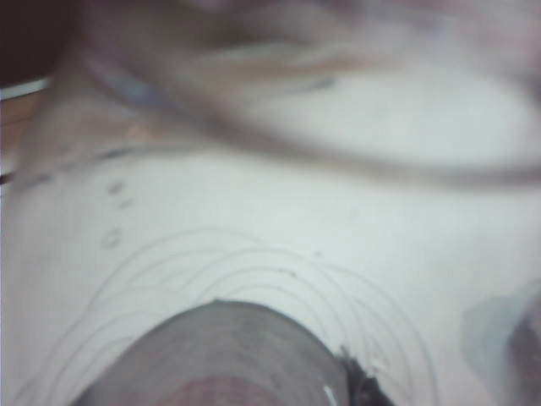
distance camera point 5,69 Roughly 0.377 m from the viewpoint.
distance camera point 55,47 Roughly 0.391 m from the viewpoint.
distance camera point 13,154 Roughly 0.361 m from the viewpoint.
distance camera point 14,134 Roughly 0.381 m from the viewpoint.
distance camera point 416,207 Roughly 0.348 m from the viewpoint.
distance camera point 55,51 Roughly 0.393 m from the viewpoint.
